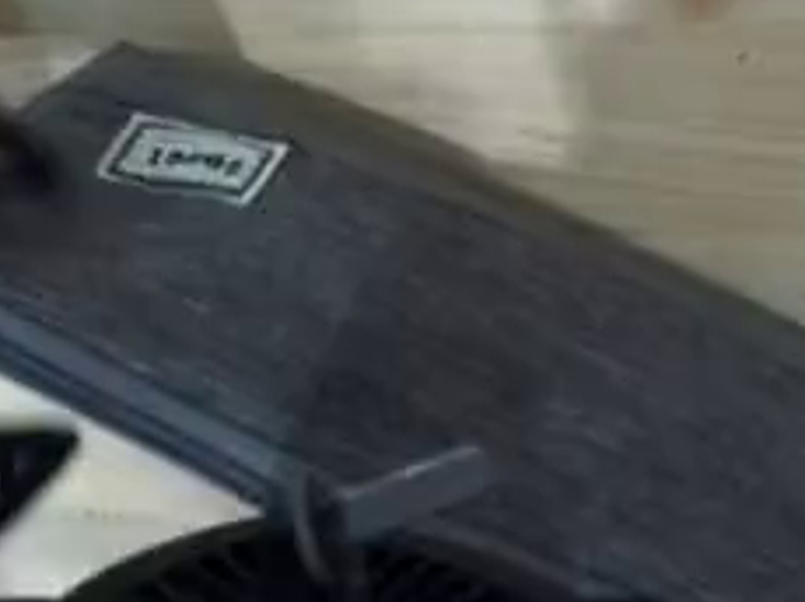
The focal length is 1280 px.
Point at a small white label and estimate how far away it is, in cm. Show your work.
Pixel: (190, 162)
Edge pixels: (108, 143), (273, 177)
Apparent size = √((273 − 108)² + (177 − 143)²) = 168 px
Actual size ≈ 3.6 cm
Distance = focal length × actual size ÷ apparent size = 1280 × 3.6 ÷ 168 = 27.4 cm
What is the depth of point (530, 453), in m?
0.225
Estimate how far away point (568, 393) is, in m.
0.234
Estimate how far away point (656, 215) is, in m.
0.284
